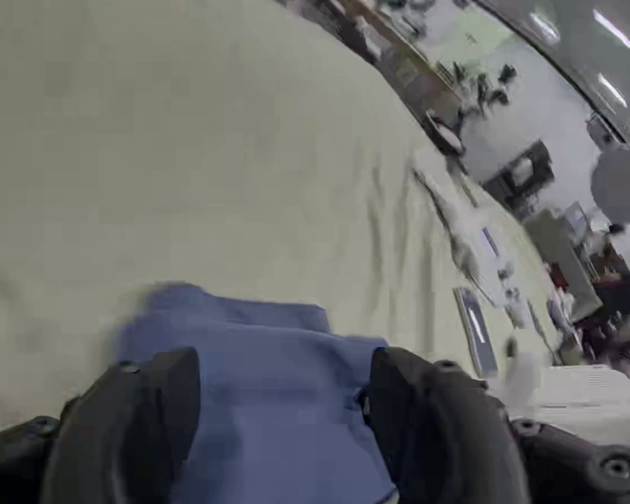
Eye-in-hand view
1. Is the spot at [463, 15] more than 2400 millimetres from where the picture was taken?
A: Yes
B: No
A
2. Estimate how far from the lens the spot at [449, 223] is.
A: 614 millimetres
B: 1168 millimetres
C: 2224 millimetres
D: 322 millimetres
A
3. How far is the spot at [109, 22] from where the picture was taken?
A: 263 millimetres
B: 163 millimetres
A
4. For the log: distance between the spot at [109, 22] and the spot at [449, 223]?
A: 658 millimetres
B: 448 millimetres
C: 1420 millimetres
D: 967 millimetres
A
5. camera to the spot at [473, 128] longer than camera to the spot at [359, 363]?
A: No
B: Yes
B
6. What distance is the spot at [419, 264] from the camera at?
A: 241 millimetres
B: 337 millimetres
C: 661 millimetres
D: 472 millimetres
D
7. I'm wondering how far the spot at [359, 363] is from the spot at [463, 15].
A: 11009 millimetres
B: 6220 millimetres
B
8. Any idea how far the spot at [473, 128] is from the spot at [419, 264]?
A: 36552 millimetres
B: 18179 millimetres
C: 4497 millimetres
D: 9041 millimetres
C
